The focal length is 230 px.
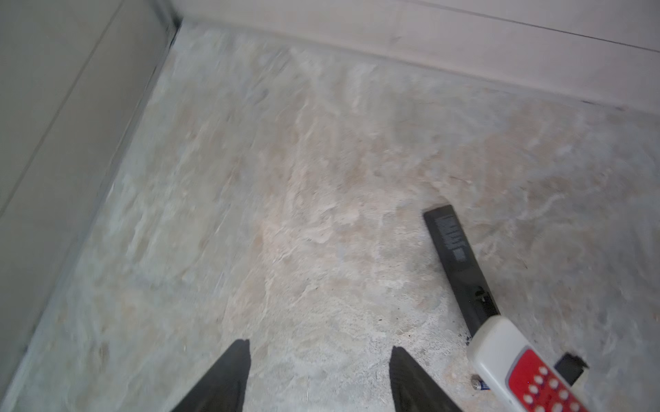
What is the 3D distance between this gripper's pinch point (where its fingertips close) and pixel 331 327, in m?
0.214

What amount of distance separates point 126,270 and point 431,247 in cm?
40.9

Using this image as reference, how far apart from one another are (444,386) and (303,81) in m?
0.455

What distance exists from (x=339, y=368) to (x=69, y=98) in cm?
49.1

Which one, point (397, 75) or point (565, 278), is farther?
point (397, 75)

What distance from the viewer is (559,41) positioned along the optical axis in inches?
13.67

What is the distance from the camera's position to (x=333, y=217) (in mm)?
328

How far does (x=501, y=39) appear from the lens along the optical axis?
0.361 meters

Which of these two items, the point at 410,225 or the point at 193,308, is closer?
the point at 193,308

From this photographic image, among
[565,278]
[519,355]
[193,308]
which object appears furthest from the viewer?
[565,278]

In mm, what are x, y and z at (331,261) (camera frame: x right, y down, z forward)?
(18, 54, 313)

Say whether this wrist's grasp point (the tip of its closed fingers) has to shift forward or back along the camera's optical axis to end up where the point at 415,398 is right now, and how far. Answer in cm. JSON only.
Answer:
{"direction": "back", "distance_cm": 2.3}

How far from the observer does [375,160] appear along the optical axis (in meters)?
0.353

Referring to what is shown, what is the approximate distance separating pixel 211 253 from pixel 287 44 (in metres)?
0.354

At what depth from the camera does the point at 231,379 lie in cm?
7.1

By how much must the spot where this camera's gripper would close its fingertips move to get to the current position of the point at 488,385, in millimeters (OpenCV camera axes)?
(138, 73, 90)

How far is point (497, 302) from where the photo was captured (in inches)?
12.13

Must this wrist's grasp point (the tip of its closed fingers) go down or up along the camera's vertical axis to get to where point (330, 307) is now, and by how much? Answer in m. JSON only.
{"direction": "down", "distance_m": 0.056}

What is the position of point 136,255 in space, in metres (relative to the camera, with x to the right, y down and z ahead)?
(-0.241, 0.044, 0.305)

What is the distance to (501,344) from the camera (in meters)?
0.194

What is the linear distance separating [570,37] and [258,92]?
47.3 centimetres

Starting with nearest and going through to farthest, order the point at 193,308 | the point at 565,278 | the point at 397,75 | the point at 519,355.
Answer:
the point at 519,355, the point at 193,308, the point at 565,278, the point at 397,75

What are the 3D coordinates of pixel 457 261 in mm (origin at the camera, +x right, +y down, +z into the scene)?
(185, 53, 307)

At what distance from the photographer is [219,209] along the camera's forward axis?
32.5cm

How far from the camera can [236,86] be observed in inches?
14.83

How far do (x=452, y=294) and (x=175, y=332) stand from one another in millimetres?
358
